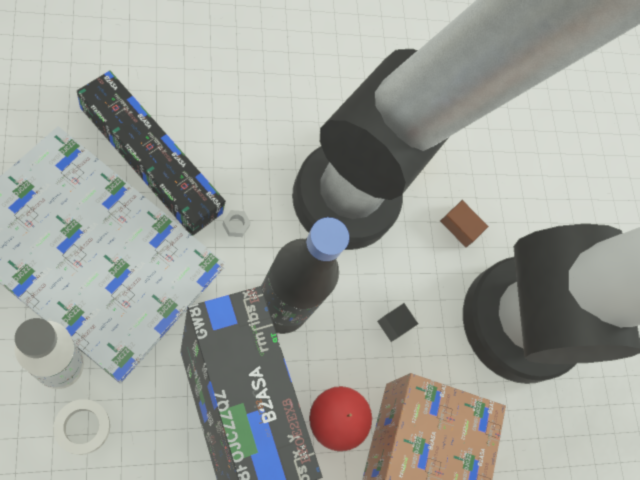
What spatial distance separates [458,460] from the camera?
658 mm

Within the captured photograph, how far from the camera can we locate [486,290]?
772 millimetres

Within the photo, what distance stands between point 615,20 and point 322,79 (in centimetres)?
50.5

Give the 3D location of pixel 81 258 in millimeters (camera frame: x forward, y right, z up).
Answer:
(706, -240, -19)

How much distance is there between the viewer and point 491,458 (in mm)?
665

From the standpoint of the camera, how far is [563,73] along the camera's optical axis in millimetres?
939

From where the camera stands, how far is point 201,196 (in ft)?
2.400

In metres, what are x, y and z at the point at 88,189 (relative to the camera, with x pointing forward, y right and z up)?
(0.730, -0.241, 0.052)

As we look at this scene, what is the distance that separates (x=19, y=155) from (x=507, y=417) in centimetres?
59.5

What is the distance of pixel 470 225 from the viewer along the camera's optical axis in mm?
808

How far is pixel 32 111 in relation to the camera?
0.765 metres

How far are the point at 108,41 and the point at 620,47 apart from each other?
0.682 meters

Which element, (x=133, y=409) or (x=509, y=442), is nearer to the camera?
(x=133, y=409)

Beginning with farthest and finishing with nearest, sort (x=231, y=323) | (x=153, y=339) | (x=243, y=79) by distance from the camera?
(x=243, y=79) → (x=153, y=339) → (x=231, y=323)

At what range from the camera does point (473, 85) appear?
0.482 m

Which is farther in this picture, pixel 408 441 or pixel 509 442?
pixel 509 442

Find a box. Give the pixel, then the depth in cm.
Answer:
(245, 391), 51.8 cm

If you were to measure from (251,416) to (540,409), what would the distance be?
1.312 feet
